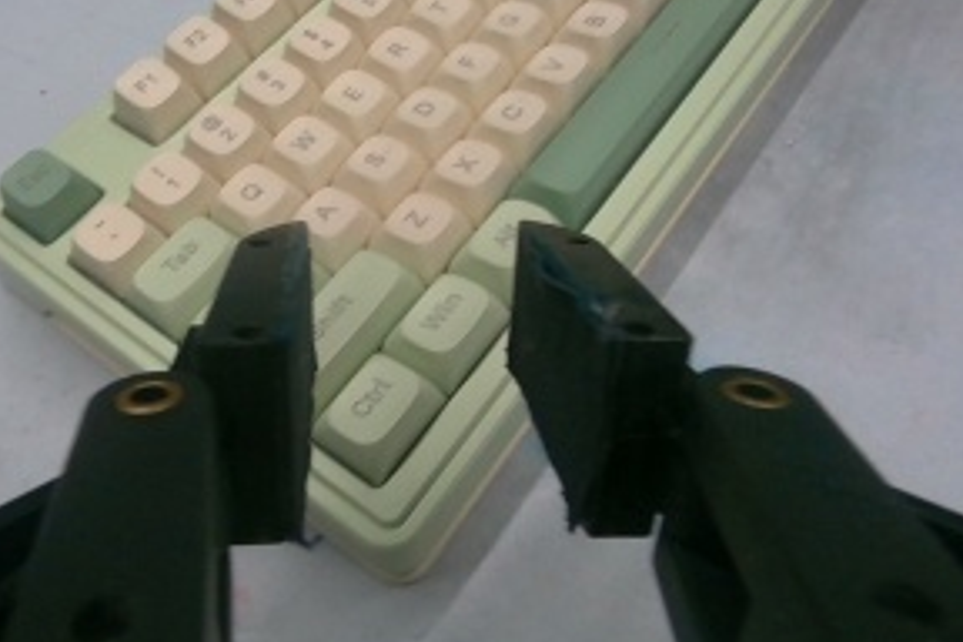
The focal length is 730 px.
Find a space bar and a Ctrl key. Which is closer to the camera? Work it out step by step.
Space bar: pixel (573, 172), depth: about 16.1 cm
Ctrl key: pixel (376, 419), depth: about 13.8 cm
Depths: 13.8 < 16.1
Closer: Ctrl key
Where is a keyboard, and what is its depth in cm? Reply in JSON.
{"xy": [429, 88], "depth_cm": 17.9}
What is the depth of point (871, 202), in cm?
17.7
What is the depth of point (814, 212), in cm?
17.9
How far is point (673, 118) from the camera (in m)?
0.17
